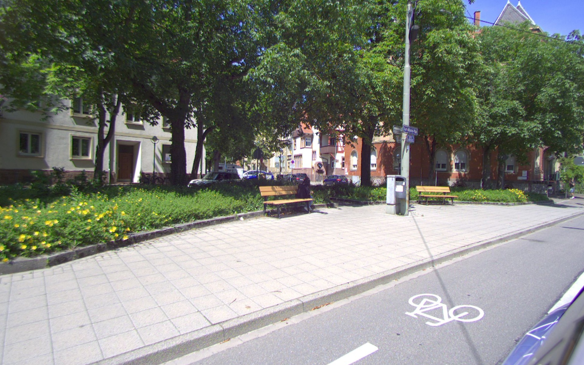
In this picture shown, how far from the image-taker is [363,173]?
20128 mm

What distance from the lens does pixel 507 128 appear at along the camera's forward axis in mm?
18877

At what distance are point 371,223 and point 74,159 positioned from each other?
22.8 m

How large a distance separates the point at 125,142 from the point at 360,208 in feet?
70.8

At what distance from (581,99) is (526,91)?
4135mm

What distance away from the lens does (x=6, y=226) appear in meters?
4.12

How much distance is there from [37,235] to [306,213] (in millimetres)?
6703

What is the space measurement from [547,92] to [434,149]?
15633 mm

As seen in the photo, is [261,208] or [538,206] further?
[538,206]

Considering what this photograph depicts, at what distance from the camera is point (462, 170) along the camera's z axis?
3571 centimetres

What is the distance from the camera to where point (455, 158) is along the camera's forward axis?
118ft

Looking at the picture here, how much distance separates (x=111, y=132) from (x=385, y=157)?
27552 millimetres

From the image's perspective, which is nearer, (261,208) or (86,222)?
(86,222)

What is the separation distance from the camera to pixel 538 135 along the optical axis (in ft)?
59.3

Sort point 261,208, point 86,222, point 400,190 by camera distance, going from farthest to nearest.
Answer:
point 400,190 → point 261,208 → point 86,222

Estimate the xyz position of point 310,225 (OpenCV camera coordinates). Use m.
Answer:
(0.46, 1.02, 7.76)

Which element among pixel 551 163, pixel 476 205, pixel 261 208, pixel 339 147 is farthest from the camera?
pixel 339 147

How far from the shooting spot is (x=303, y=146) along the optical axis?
199 ft

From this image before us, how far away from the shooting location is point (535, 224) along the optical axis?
10331mm

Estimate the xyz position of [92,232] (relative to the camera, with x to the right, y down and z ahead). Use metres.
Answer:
(-3.14, 0.76, 4.87)

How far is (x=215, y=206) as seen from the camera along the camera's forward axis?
7.88 metres

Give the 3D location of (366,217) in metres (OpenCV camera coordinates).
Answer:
(2.28, 1.02, 9.71)

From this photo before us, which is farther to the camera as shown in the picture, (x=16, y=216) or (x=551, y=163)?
(x=551, y=163)
